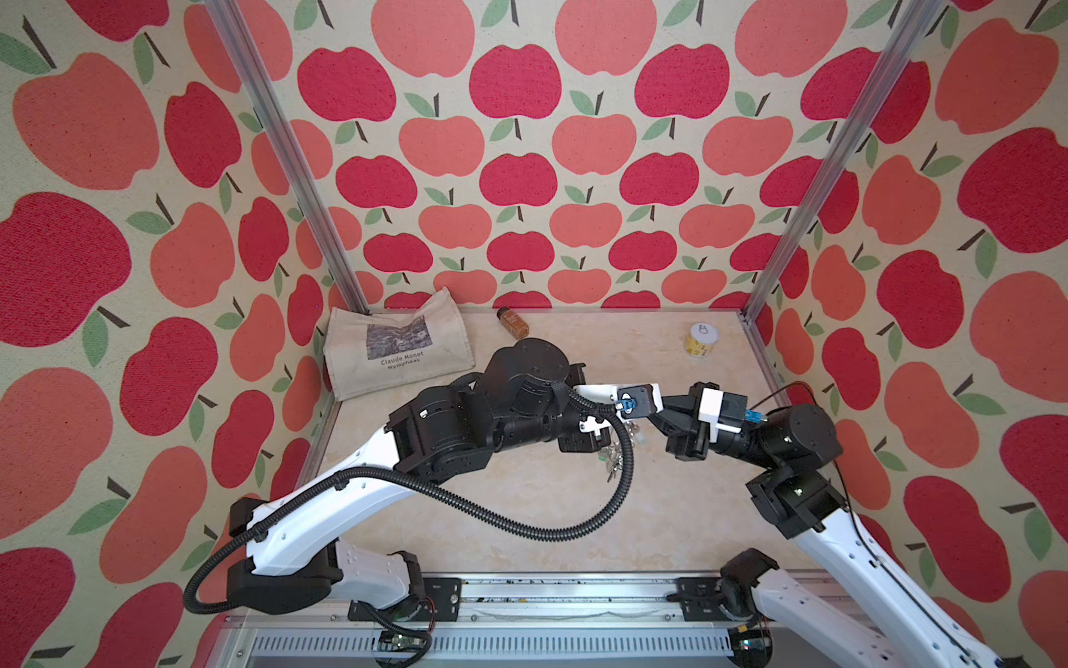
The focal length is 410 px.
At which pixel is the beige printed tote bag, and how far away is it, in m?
(365, 354), 1.036 m
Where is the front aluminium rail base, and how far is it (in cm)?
(637, 618), 73.4 cm
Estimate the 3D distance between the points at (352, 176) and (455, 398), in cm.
81.6
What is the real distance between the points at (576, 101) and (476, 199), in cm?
31.7
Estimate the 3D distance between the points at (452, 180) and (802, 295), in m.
0.917
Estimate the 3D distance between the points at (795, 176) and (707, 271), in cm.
30.6
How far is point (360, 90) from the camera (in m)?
0.834
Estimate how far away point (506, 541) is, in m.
0.824
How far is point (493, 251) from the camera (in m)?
1.124
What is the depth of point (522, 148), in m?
0.926
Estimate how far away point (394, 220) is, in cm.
105.7
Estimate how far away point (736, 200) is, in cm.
101.5
